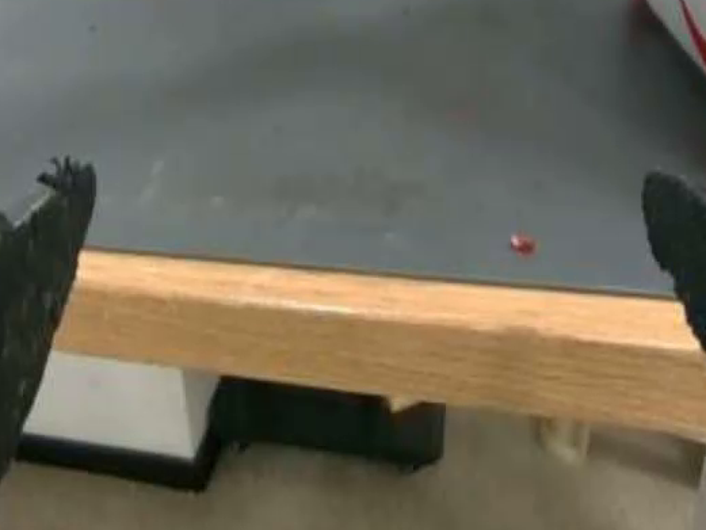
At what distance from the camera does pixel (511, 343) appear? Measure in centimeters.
around 21.4 centimeters
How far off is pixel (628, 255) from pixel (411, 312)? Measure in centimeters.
around 7.8 centimeters
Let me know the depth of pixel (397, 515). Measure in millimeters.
around 1174 millimeters
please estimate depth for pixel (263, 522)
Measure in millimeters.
around 1170 millimeters
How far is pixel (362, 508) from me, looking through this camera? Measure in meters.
around 1.185 meters
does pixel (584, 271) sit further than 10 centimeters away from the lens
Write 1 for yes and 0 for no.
1
